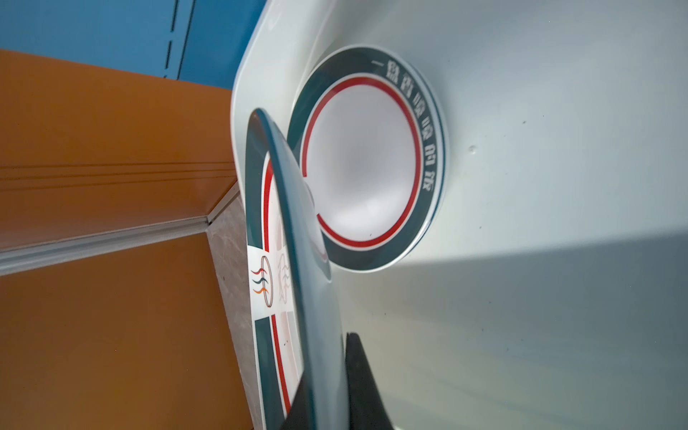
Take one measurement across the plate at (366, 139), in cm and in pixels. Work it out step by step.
Physical size ≈ 17.9 cm
Edge pixels: (336, 51), (408, 252)
Apparent size = √((408 - 336)² + (252 - 51)²) = 214 px
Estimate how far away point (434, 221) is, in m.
0.21
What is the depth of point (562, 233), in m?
0.15
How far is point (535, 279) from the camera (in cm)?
16.9
